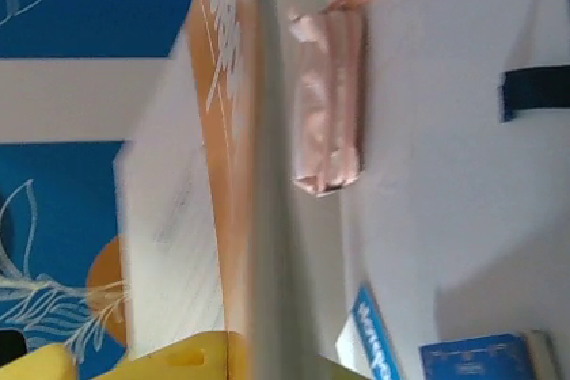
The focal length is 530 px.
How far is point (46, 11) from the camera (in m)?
0.684
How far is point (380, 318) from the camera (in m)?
0.557
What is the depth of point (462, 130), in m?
0.406
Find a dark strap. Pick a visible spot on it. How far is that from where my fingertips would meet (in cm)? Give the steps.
Where the fingertips would meet: at (234, 359), depth ~ 9.4 cm
Dark strap: at (538, 87), depth ~ 30.4 cm
Ahead = object depth - fingertip depth = 30.4 - 9.4 = 21.0 cm
Right of the fingertips ~ 17.9 cm
Down from the fingertips ~ -7.9 cm
Distance = sqrt(ahead**2 + right**2 + down**2) = sqrt(21.0**2 + 17.9**2 + (-7.9)**2) = 28.7 cm
